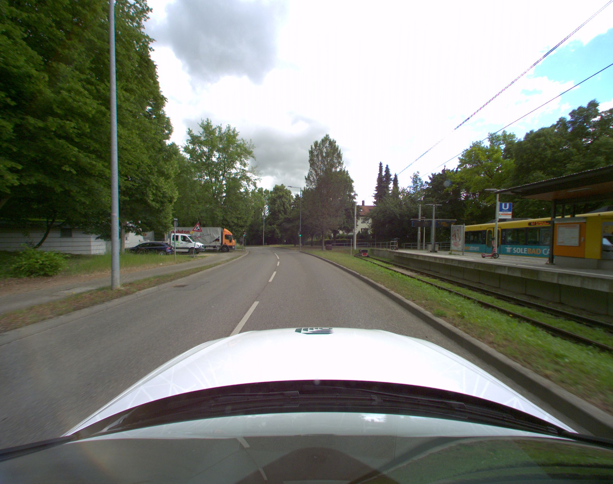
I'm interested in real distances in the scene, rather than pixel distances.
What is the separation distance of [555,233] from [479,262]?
10.3 ft

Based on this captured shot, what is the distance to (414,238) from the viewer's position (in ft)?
132

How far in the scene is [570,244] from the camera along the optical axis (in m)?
9.18

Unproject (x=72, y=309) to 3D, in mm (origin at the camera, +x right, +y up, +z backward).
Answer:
(-4982, -1429, -4800)

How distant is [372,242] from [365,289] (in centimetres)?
3601

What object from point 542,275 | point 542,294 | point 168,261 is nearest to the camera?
point 542,275

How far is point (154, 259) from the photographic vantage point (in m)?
13.6

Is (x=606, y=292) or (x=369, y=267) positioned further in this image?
(x=369, y=267)

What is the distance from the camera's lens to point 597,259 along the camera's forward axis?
27.5 ft

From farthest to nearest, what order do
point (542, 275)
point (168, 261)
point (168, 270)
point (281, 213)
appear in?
point (281, 213) > point (168, 261) > point (168, 270) > point (542, 275)

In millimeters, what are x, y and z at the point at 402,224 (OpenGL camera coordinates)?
(16731, 2915, -41835)

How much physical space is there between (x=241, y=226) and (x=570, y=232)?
47.9 m

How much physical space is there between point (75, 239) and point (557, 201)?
31926 mm

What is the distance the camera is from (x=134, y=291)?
263 inches

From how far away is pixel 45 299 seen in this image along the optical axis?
569 cm

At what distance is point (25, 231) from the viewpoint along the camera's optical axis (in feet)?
57.0

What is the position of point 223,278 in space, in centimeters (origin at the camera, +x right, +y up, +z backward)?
(-383, -162, -1006)

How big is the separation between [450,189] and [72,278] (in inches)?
1737

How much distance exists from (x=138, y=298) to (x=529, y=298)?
12.8 metres

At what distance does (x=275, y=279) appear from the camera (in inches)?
372

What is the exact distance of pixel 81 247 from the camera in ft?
64.1

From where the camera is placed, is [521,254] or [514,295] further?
[521,254]

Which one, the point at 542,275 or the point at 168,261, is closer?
the point at 542,275
